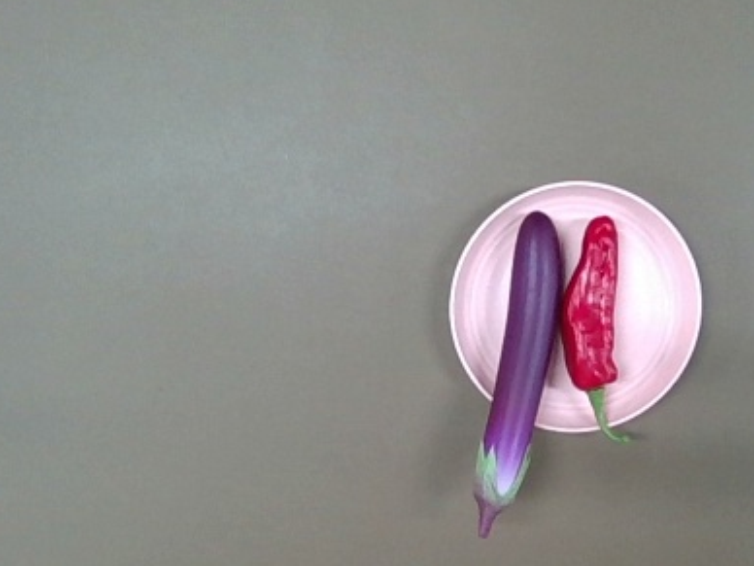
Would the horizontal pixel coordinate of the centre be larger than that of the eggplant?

no

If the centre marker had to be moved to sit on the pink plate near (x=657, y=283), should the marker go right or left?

right

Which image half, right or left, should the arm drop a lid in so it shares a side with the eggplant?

right

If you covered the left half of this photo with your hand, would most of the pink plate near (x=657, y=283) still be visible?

yes

